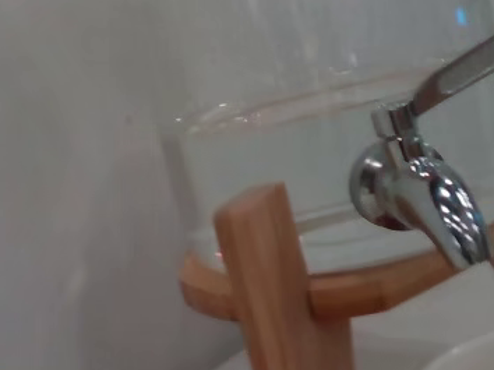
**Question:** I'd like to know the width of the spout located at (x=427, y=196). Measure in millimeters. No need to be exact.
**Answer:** Approx. 20 millimetres.

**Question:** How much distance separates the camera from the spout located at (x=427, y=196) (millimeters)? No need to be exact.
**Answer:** Approx. 269 millimetres.

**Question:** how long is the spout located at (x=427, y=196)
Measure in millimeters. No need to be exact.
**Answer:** Approx. 38 millimetres.

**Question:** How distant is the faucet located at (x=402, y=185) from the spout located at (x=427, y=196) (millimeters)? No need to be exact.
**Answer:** Approx. 11 millimetres.

